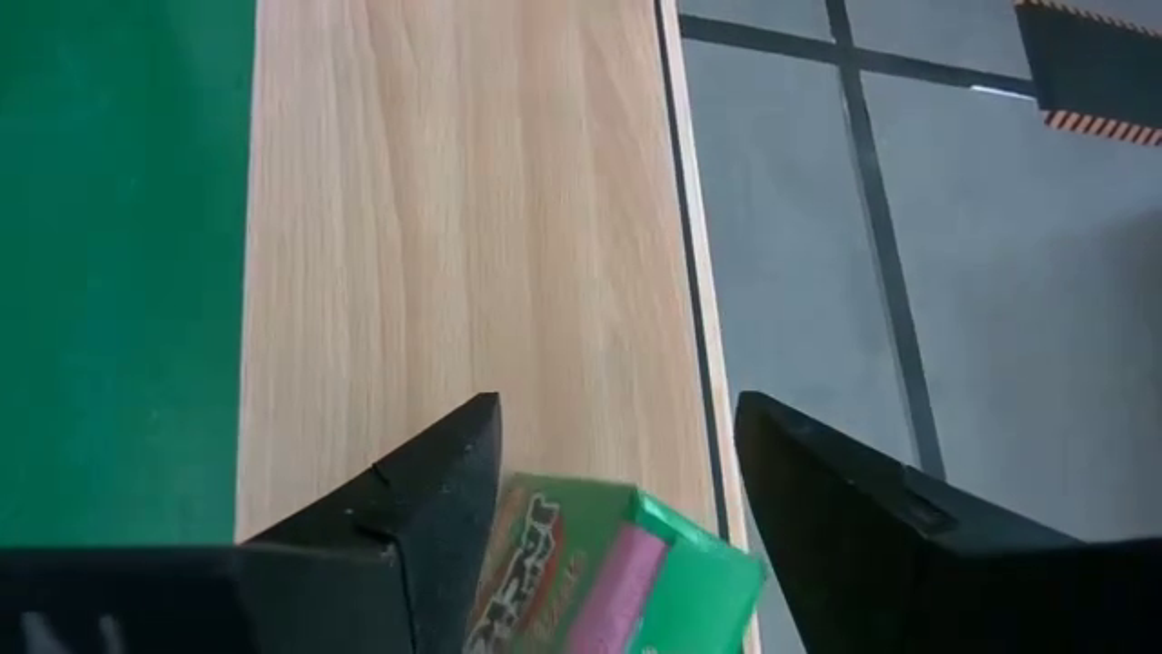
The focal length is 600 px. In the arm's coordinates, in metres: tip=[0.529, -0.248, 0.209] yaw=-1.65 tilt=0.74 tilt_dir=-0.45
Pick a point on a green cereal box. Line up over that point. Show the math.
Green cereal box: pixel (609, 564)
Where the gripper would land: (492, 475)
Offset right in the picture ≈ 0.006 m
Offset up in the picture ≈ -0.027 m
Picture right, in the arm's axes = (cos(yaw), sin(yaw)) = (cos(-1.65), sin(-1.65)) = (-0.079, -0.997)
Picture up, in the arm's axes = (-sin(yaw), cos(yaw)) = (0.997, -0.079)
Move = offset right × picture right + offset up × picture up = 0.006 × (-0.079, -0.997) + (-0.027) × (0.997, -0.079) = (-0.027, -0.004) m
New position = tip + move = (0.529, -0.248) + (-0.027, -0.004) = (0.502, -0.252) m
Length of the move = √((-0.027)² + (-0.004)²) = 0.027 m
Already lined up (within 0.02 m)? 0.027 ≥ 0.02, so no
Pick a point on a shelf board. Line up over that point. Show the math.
Shelf board: pixel (471, 237)
Where the gripper would land: (492, 475)
Offset right in the picture ≈ -0.017 m
Offset up in the picture ≈ 0.098 m
Picture right, in the arm's axes = (cos(yaw), sin(yaw)) = (cos(-1.65), sin(-1.65)) = (-0.079, -0.997)
Picture up, in the arm's axes = (-sin(yaw), cos(yaw)) = (0.997, -0.079)
Move = offset right × picture right + offset up × picture up = -0.017 × (-0.079, -0.997) + 0.098 × (0.997, -0.079) = (0.099, 0.009) m
New position = tip + move = (0.529, -0.248) + (0.099, 0.009) = (0.628, -0.239) m
Length of the move = √(0.099² + 0.009²) = 0.099 m
Already lined up (within 0.02 m)? 0.099 ≥ 0.02, so no
